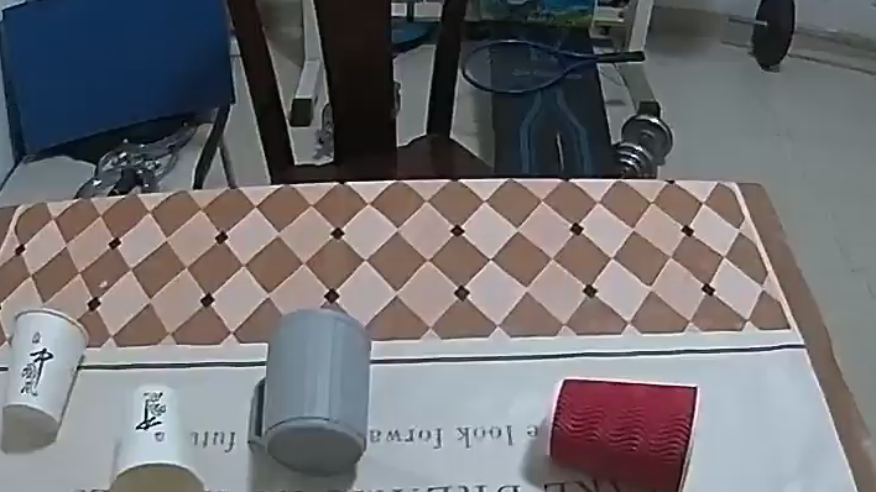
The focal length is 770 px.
Operator: If the robot pushed the red paper cup near (606, 430) sideways toward the white paper cup near (154, 486), would it push to the left or right, as seen by the camera?
Robot: left
Operator: If a robot sorting these two by position mixed up its rule and ordered them left-to-right instead of right-to-left, which comes first, the red paper cup near (606, 430) or the white paper cup near (154, 486)?
Robot: the white paper cup
